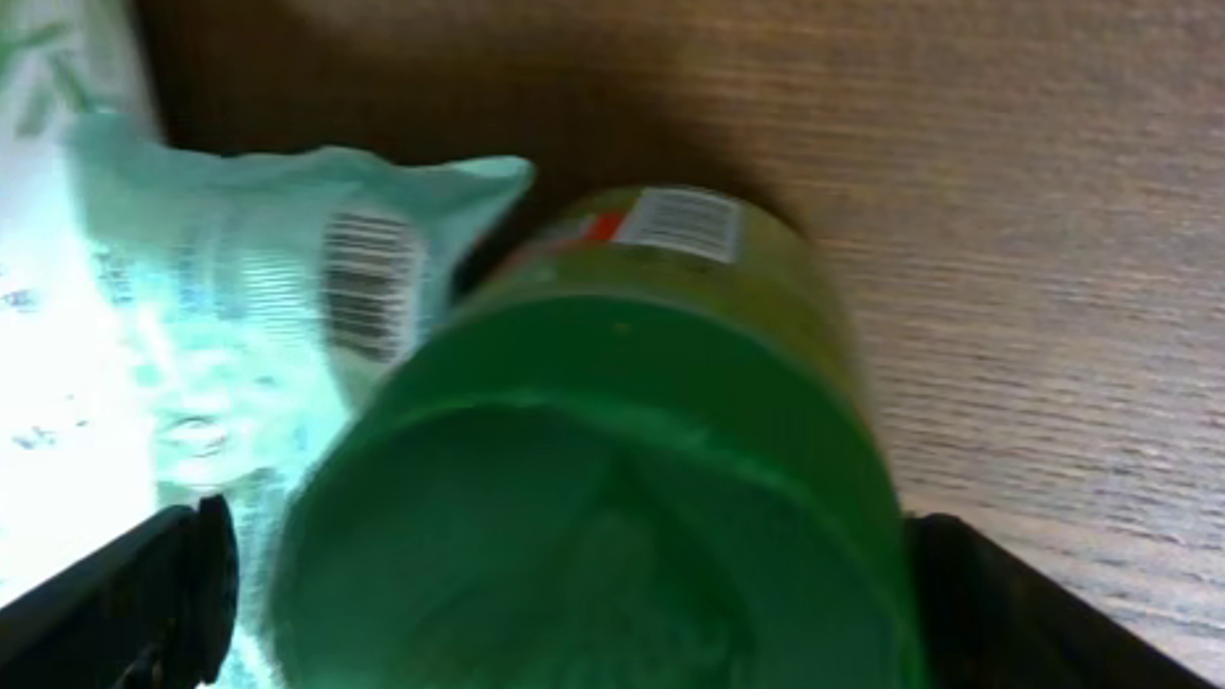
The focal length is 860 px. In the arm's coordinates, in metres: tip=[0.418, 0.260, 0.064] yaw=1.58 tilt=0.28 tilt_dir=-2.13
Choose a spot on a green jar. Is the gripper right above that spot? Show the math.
Green jar: at (598, 487)
Where the gripper would land: (547, 559)
Error right in the picture ~ 0.008 m
Error up in the picture ~ 0.019 m
Picture right, in the arm's axes = (cos(yaw), sin(yaw)) = (cos(1.58), sin(1.58)) = (-0.009, 1.000)
Picture up, in the arm's axes = (-sin(yaw), cos(yaw)) = (-1.000, -0.009)
Move = error right * picture right + error up * picture up = 0.008 * (-0.009, 1.000) + 0.019 * (-1.000, -0.009) = (-0.019, 0.008) m
Goal = tip + move = (0.418, 0.260) + (-0.019, 0.008) = (0.399, 0.268) m
Distance to move = sqrt((-0.019)**2 + 0.008**2) = 0.021 m
Lined up (within 0.02 m)? 0.021 >= 0.02, so no
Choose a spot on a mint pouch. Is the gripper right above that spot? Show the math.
Mint pouch: at (282, 293)
Where the gripper would land: (547, 559)
Error right in the picture ~ -0.048 m
Error up in the picture ~ 0.017 m
Picture right, in the arm's axes = (cos(yaw), sin(yaw)) = (cos(1.58), sin(1.58)) = (-0.009, 1.000)
Picture up, in the arm's axes = (-sin(yaw), cos(yaw)) = (-1.000, -0.009)
Move = error right * picture right + error up * picture up = -0.048 * (-0.009, 1.000) + 0.017 * (-1.000, -0.009) = (-0.017, -0.048) m
Goal = tip + move = (0.418, 0.260) + (-0.017, -0.048) = (0.401, 0.212) m
Distance to move = sqrt((-0.017)**2 + (-0.048)**2) = 0.051 m
Lined up (within 0.02 m)? 0.051 >= 0.02, so no
